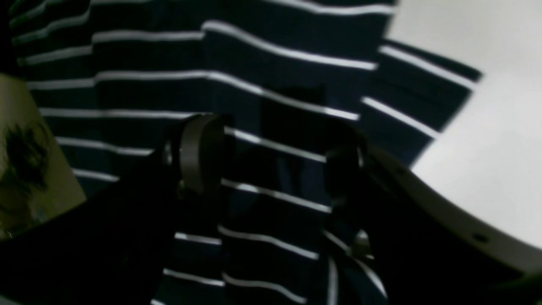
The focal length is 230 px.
Q1. Report the point-to-point distance between pixel 538,63 and pixel 443,123. In cm, please. Format: JSON
A1. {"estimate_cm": 4.5}

Q2. please estimate depth for pixel 93,73
In cm, please. Format: JSON
A2. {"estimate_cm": 19.6}

Q3. Estimate how far from the lens pixel 92,46 is. In cm, please. Format: JSON
A3. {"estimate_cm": 19.2}

Q4. Please verify whether the lens is less than 4.9 centimetres from pixel 538,63. Format: JSON
A4. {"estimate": false}

Q5. Please tell me the depth of pixel 226,37 as seen from the camera. In cm, please. Format: JSON
A5. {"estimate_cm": 14.4}

Q6. closest to cam between pixel 443,123 and pixel 266,17? Format: JSON
A6. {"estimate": "pixel 443,123"}

Q7. depth from camera for pixel 311,67
In cm, please. Format: JSON
A7. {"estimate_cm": 13.3}

